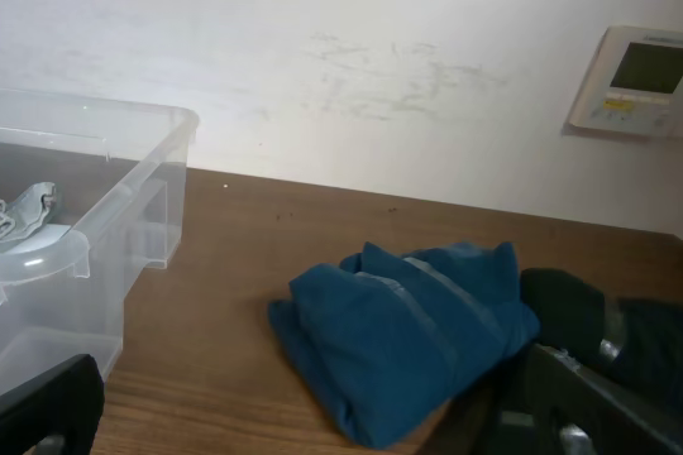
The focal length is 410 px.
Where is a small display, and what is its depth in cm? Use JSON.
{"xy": [655, 63], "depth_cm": 49.6}
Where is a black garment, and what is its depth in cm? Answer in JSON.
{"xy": [658, 364], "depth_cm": 32.2}
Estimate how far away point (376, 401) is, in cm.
24.6
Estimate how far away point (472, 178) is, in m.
0.609
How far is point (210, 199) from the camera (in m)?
0.554
